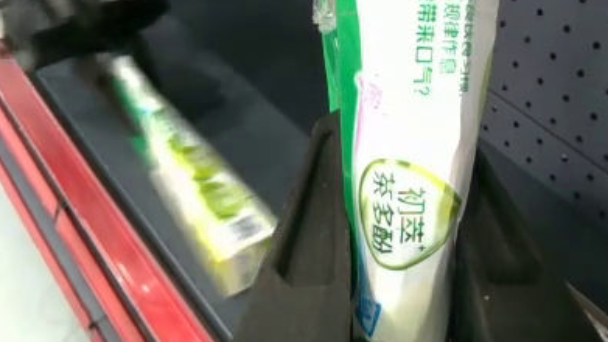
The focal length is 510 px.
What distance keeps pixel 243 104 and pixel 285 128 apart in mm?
43

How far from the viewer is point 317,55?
48.5 cm

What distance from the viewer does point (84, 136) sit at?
1.340ft

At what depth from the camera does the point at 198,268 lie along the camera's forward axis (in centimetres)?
34.7

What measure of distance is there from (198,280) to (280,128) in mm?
143

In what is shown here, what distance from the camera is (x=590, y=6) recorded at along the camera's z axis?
32.5cm

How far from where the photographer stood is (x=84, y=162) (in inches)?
15.70

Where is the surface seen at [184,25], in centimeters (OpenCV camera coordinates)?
(-11.4, -14.0, 49.5)

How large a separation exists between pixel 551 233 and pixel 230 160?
257 mm

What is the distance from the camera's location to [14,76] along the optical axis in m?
0.468

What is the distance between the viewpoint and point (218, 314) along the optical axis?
1.082 ft

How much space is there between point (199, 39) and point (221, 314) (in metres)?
0.267

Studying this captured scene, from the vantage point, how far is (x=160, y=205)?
375 mm

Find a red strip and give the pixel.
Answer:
(69, 187)

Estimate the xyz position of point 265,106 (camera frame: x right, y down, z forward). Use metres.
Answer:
(-0.033, -0.055, 0.438)
